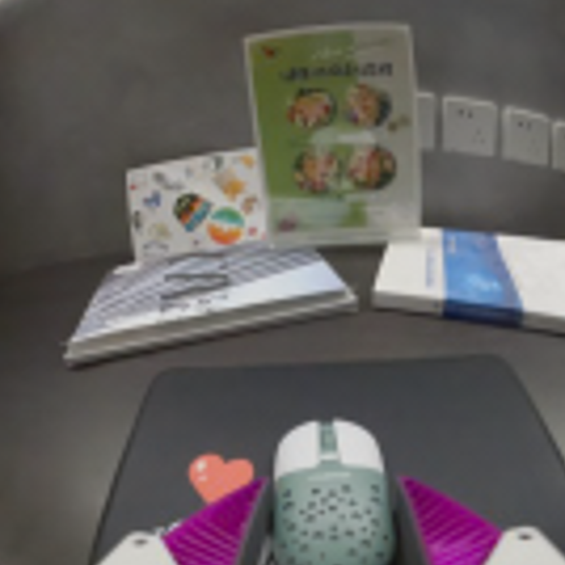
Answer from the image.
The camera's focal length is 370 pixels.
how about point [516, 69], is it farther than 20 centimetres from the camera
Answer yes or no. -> yes
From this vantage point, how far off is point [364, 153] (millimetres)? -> 457 millimetres
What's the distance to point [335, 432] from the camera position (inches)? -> 7.6 inches
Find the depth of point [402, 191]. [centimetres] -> 47.0 centimetres
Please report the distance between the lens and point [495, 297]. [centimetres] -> 33.3 centimetres
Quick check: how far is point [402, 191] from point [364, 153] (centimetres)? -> 7.2 centimetres
